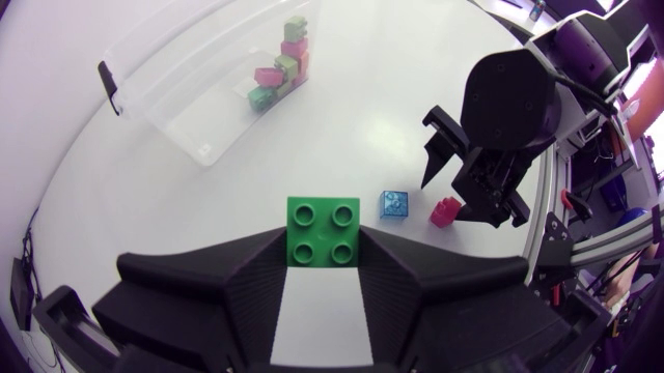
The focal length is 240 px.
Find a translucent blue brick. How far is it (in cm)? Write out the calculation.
Pixel: (392, 198)
Opposite edges: (393, 191), (393, 217)
Size in pixels = 217 - 191 = 26 px
Real size ≈ 3.2 cm
Depth = focal length * real size / size in pixels = 240 * 3.2 / 26 = 29.5 cm
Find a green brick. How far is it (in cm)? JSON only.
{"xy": [324, 218], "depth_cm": 10.0}
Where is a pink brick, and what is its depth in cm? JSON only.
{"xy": [268, 76], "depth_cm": 28.4}
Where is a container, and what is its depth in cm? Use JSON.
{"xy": [183, 70], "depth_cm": 15.7}
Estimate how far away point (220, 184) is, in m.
0.298
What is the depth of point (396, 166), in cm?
31.5
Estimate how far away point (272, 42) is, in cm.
24.0
